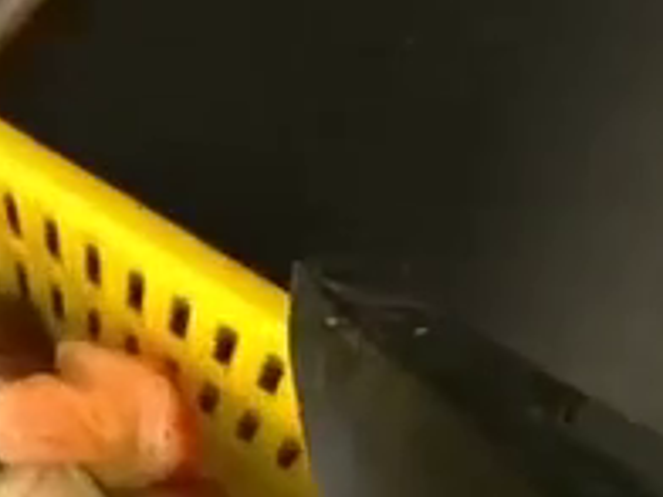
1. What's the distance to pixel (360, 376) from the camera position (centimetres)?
9.1
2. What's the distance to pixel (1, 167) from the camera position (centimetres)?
13.4
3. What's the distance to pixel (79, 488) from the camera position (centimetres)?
14.5
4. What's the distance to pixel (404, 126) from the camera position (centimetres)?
20.0
